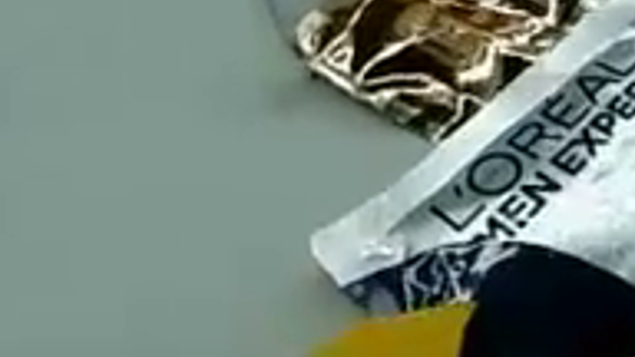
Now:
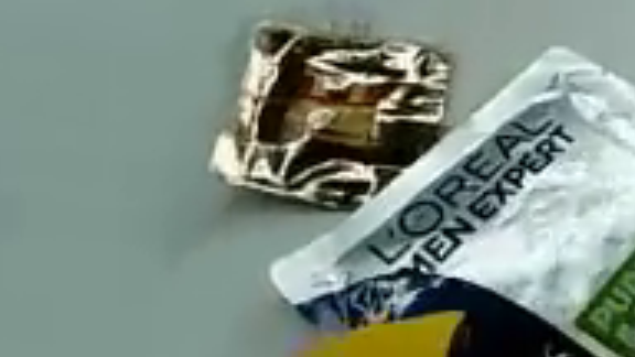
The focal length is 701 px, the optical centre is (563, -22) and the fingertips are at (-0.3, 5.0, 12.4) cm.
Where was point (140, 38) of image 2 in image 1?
out of view
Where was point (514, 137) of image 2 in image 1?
[599, 78]
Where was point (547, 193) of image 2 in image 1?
out of view
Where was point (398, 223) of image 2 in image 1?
[466, 180]
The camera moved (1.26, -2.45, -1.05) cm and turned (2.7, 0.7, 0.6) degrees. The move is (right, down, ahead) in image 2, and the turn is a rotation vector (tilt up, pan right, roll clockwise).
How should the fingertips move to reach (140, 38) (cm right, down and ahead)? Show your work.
In image 1: out of view, so can't triangulate
Depth by eye ~ 22.2 cm
Right of the camera ~ -15.5 cm
Down from the camera ~ 2.2 cm
Offset = (right, down, depth) - fingertips = (-15.5, 2.2, 22.2) - (-0.3, 5.0, 12.4) = (-15.2, -2.8, 9.8) cm
If I closed now, would that point be between the fingertips? no
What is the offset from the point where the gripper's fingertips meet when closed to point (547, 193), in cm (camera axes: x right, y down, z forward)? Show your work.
In image 1: out of view, so can't triangulate
Depth by eye ~ 18.2 cm
Right of the camera ~ -0.4 cm
Down from the camera ~ 5.8 cm
Offset = (right, down, depth) - fingertips = (-0.4, 5.8, 18.2) - (-0.3, 5.0, 12.4) = (-0.1, 0.8, 5.8) cm
If I closed now, would that point be between the fingertips? no
